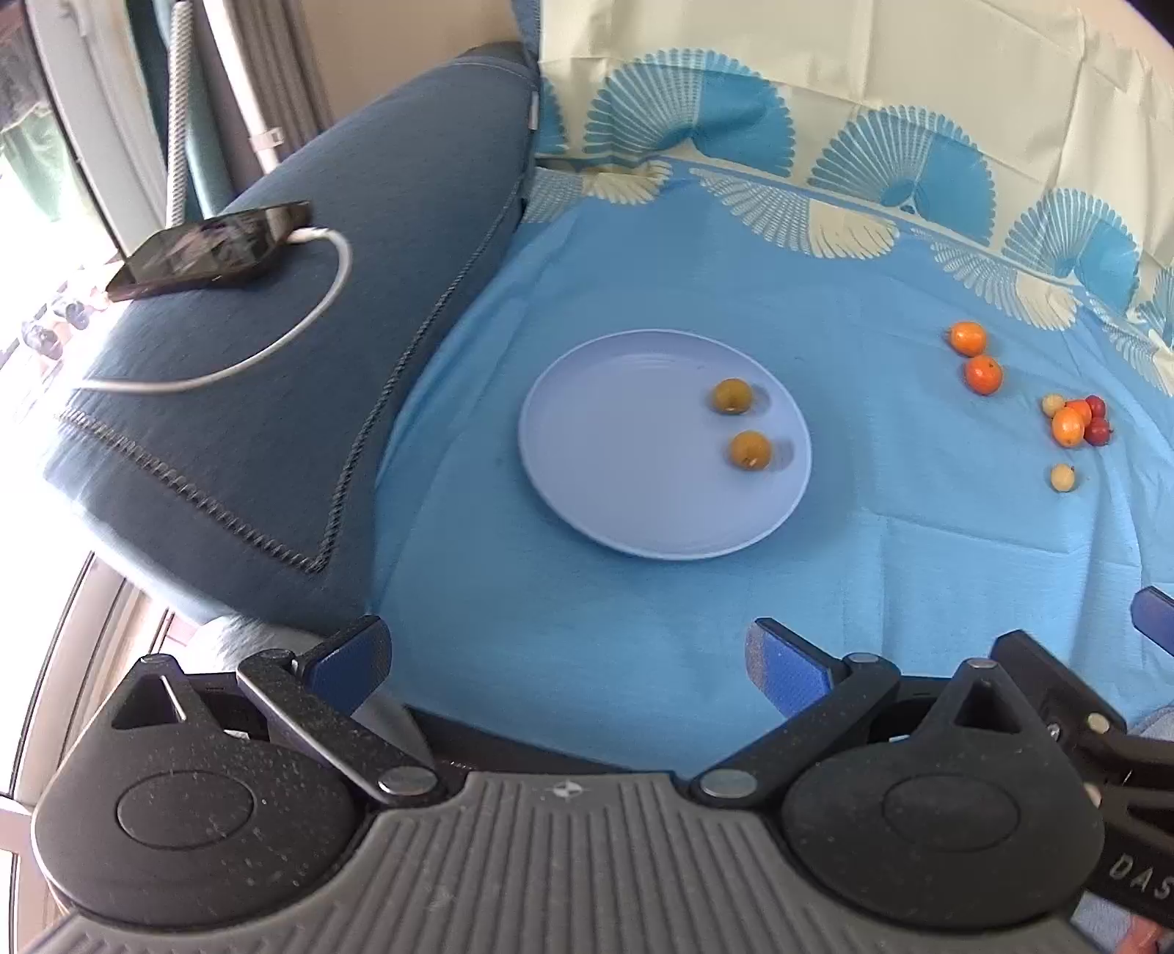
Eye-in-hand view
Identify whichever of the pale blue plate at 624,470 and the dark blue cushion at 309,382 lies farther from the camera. pale blue plate
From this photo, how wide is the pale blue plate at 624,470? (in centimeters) 19.3
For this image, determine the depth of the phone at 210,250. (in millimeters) 256
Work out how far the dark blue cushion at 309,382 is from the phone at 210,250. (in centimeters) 11.7
